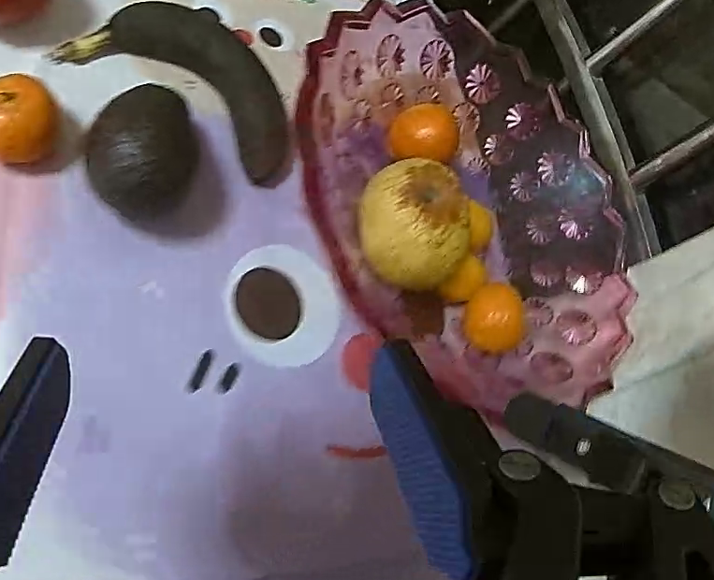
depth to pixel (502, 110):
41 centimeters.
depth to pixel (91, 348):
24 centimeters.
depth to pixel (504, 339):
33 centimeters.
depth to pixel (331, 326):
32 centimeters.
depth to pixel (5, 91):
22 centimeters.
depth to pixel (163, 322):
27 centimeters.
